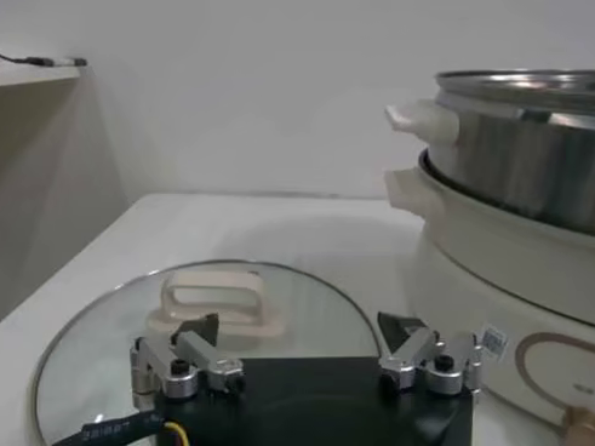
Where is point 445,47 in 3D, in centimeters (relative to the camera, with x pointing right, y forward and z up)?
(21.2, 59.1, 25.2)

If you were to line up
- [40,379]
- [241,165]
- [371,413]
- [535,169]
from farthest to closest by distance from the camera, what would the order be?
[241,165]
[40,379]
[535,169]
[371,413]

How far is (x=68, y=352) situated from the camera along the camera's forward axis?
334 millimetres

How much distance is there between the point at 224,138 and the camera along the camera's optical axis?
0.662 m

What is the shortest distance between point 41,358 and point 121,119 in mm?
441

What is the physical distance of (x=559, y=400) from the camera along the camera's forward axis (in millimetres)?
265

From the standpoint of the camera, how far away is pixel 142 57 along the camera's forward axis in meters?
0.611

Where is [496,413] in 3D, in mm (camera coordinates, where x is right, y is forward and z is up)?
(143, 292, -138)

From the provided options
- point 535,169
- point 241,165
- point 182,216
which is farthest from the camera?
point 241,165

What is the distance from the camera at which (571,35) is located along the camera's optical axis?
576 millimetres

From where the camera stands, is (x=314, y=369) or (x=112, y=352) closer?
(x=314, y=369)

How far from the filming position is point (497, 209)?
259 mm

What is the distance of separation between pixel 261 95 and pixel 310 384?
0.550 metres

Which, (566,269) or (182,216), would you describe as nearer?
(566,269)

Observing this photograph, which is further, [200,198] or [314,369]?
[200,198]

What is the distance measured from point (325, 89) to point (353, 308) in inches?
14.41

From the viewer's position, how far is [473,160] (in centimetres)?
27.9

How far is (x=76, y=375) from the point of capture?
312 millimetres

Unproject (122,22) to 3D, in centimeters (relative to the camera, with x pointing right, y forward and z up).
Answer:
(-26.4, 59.1, 30.3)

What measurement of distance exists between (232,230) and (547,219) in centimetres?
41.0

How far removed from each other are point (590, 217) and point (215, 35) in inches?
21.40

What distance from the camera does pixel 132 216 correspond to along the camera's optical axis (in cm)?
61.0

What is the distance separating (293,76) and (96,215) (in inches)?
17.07
